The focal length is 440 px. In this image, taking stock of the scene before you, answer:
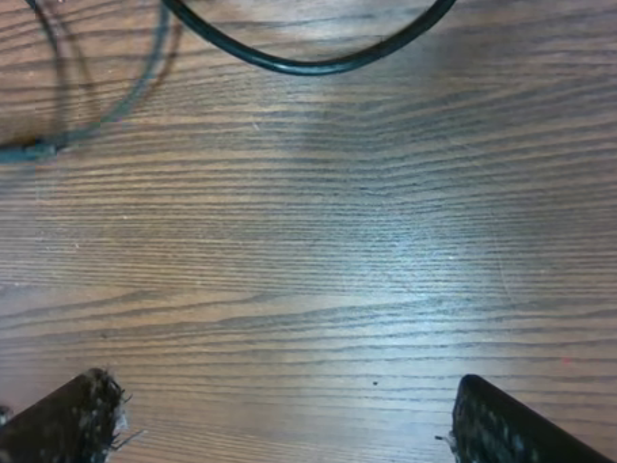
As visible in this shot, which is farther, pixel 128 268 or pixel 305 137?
pixel 128 268

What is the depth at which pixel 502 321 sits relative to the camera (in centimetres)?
19.8

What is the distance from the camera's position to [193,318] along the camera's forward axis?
0.246 m

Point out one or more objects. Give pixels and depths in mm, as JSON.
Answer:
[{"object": "plug", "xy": [31, 152], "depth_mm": 215}]

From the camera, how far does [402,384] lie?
0.232 meters

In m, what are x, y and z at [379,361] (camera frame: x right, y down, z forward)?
(0.036, 0.067, 0.228)

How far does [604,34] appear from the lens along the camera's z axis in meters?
0.138

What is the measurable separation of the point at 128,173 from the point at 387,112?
0.406 ft

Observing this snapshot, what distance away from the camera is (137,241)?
0.227m

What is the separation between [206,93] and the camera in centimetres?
17.8

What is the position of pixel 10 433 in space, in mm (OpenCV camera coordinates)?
(-45, 30, 63)

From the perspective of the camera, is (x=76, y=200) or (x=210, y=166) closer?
(x=210, y=166)

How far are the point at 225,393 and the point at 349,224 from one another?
0.149 metres

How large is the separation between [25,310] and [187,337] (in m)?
0.121

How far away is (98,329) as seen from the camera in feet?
0.895

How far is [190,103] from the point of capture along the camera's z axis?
0.596 ft

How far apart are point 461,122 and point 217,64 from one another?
0.311ft
